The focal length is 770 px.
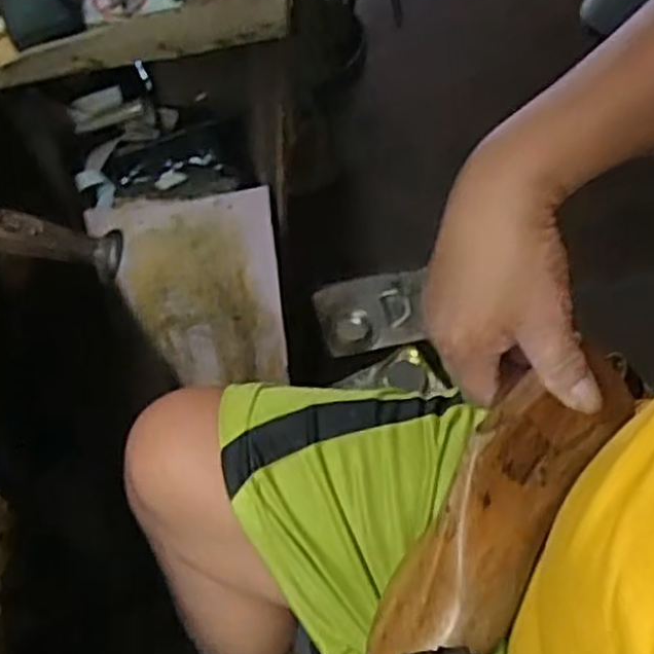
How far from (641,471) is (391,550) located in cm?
20.1

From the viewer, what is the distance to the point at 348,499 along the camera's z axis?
0.507 meters

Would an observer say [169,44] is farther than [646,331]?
No

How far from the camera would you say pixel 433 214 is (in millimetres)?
1717

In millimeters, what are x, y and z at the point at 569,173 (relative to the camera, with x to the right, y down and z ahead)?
(116, -73, 402)

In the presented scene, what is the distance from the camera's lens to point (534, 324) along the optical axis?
0.421m

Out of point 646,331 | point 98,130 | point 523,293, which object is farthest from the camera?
point 646,331

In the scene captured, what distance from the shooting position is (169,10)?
0.535 meters

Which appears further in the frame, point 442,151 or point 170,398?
point 442,151

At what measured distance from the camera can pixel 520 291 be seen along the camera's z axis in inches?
16.16

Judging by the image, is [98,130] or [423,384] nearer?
[98,130]

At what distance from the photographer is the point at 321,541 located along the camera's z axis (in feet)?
1.649

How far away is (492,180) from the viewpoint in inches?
16.19

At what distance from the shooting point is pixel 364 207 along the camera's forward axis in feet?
5.226

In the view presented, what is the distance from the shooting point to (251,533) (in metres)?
0.503

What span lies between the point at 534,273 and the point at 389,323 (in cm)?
56.1

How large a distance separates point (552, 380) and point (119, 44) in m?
0.351

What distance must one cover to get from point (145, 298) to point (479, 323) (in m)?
0.432

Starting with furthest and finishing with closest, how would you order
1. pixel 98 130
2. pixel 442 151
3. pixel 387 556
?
pixel 442 151 > pixel 98 130 > pixel 387 556

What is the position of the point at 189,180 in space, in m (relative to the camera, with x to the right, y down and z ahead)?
(-0.130, -0.135, 0.728)

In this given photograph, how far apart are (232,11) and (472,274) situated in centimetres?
25.0

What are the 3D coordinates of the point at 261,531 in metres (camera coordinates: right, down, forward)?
(-0.044, 0.137, 0.502)

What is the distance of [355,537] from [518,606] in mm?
120
